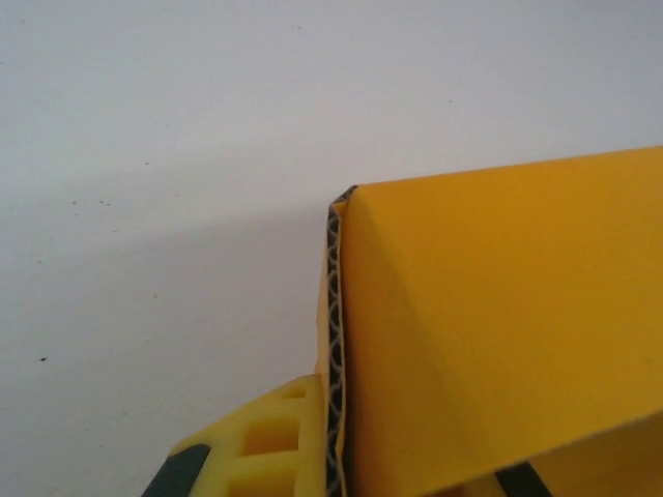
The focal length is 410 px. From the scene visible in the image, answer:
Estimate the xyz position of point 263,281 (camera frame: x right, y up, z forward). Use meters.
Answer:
(-0.025, -0.013, 0.159)

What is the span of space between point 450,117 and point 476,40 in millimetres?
108

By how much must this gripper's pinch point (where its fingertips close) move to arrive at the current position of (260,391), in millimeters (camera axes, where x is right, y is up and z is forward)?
(-25, -13, 43)

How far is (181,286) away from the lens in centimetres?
15.1

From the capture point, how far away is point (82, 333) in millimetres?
135

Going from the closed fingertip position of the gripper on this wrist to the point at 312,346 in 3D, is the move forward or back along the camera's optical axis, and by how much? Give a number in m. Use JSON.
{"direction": "forward", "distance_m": 0.055}

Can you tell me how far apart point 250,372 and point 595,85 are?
1.080 ft

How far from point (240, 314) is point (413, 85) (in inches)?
7.47

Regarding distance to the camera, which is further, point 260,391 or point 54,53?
point 54,53

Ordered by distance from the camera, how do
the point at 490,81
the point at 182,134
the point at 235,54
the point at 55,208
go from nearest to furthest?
1. the point at 55,208
2. the point at 182,134
3. the point at 235,54
4. the point at 490,81

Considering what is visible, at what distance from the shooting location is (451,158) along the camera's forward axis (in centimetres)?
22.5

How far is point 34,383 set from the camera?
124 mm

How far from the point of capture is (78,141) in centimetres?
18.0

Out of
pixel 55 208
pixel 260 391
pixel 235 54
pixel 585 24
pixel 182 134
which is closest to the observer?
pixel 260 391

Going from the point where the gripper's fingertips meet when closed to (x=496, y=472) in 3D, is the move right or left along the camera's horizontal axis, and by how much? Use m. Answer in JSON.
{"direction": "right", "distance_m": 0.021}

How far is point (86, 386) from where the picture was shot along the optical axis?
126mm

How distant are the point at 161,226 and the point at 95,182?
3.6cm

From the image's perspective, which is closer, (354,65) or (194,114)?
(194,114)

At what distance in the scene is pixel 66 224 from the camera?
6.16 inches

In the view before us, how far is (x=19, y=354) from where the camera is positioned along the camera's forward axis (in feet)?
0.42

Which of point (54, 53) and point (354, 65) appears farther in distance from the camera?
point (354, 65)

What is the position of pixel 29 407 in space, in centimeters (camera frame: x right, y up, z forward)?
(-8.9, -4.8, 12.0)

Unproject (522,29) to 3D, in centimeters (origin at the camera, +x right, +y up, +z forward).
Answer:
(16.2, 18.3, 33.5)

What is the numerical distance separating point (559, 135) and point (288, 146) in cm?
18.0

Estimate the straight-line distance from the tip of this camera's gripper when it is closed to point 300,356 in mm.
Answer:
53

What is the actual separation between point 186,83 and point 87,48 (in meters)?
0.06

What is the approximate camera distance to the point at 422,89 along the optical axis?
0.848 feet
